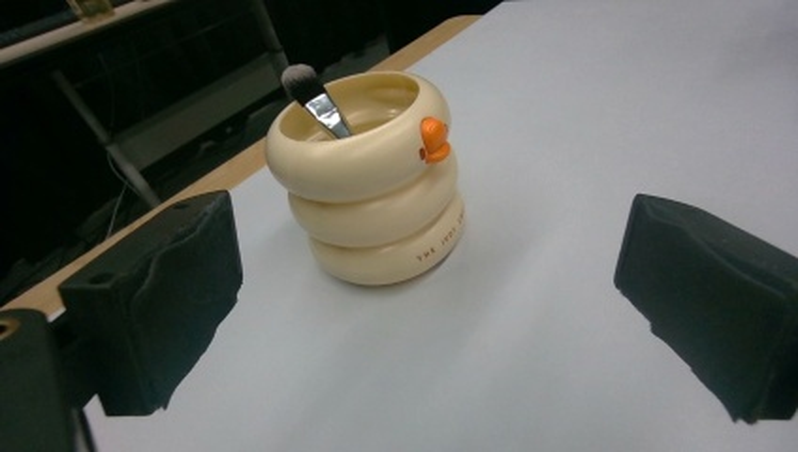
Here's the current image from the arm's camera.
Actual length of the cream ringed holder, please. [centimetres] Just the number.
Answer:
12.7
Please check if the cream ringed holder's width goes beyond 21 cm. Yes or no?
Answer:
No
